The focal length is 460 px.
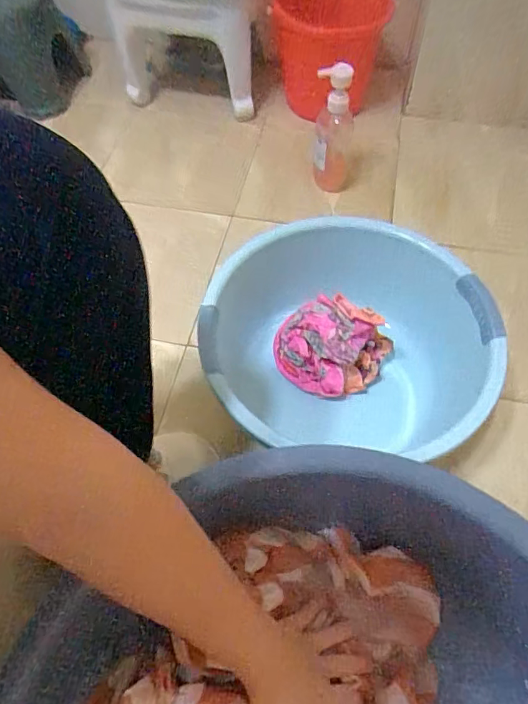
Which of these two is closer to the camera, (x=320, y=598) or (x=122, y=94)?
(x=320, y=598)

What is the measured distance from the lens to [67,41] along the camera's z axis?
41.47 inches

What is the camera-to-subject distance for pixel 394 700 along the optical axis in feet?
1.413

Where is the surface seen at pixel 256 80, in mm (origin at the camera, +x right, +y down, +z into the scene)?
(-18, -631, 1068)

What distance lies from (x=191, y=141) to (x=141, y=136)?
16.7 centimetres

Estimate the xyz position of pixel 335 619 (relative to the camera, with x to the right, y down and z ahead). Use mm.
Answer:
(71, 263, 450)

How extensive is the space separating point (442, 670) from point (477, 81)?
1.122 metres

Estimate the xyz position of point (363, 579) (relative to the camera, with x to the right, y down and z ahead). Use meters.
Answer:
(0.104, 0.236, 0.474)

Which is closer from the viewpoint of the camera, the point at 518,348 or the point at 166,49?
the point at 518,348

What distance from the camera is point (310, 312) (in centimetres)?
63.4

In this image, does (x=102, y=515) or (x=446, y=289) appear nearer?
(x=102, y=515)

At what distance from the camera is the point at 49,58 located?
1.115m

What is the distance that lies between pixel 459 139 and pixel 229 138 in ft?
1.550

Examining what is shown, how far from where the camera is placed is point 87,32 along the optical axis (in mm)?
1056

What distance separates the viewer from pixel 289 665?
40.1 centimetres

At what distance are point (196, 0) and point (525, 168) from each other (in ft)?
2.271

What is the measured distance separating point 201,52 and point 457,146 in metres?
0.571

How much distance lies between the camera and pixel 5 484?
0.237 metres

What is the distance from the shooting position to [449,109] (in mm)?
1068

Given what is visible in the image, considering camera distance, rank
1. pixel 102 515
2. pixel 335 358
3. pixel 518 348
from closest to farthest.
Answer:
pixel 102 515 → pixel 335 358 → pixel 518 348

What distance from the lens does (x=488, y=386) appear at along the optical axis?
0.526 metres

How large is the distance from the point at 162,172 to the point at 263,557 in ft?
3.336

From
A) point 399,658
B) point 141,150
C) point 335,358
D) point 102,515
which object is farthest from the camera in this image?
point 141,150
